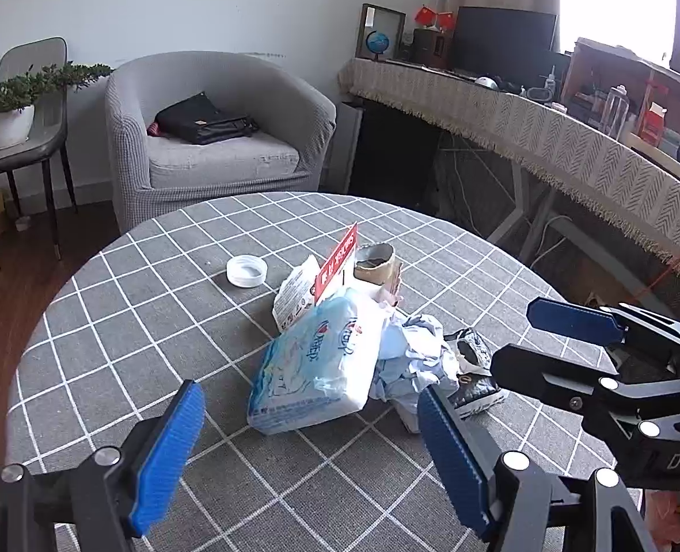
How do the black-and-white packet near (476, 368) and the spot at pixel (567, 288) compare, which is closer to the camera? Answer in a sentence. The black-and-white packet near (476, 368) and the spot at pixel (567, 288) differ in depth, and the closer of them is the black-and-white packet near (476, 368).
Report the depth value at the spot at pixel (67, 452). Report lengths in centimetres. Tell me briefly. The spot at pixel (67, 452) sits 12.3 centimetres from the camera.
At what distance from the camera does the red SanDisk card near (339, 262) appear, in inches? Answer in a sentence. The red SanDisk card near (339, 262) has a depth from the camera of 8.9 inches.
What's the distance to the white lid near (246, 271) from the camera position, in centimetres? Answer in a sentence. In camera coordinates, the white lid near (246, 271) has a depth of 27.1 centimetres.
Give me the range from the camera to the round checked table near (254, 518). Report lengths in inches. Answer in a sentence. Seen from the camera, the round checked table near (254, 518) lies at a depth of 5.1 inches.
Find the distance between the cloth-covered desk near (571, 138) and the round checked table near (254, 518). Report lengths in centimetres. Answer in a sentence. Taking depth into account, the cloth-covered desk near (571, 138) and the round checked table near (254, 518) are 93.4 centimetres apart.
